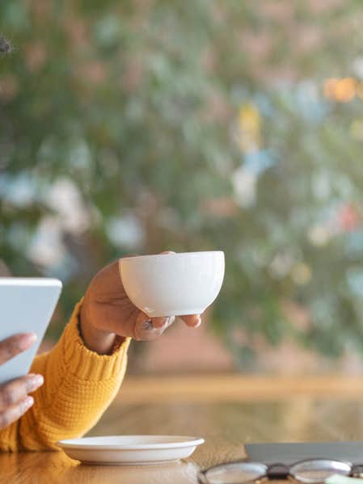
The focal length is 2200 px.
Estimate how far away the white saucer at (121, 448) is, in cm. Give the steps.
Opposite edges: (56, 444), (202, 444)
Actual size ~ 14.3 cm
Size in the image = 202 - 56 = 146 px
Depth = focal length * actual size / size in the image = 2200 * 14.3 / 146 = 215.5 cm
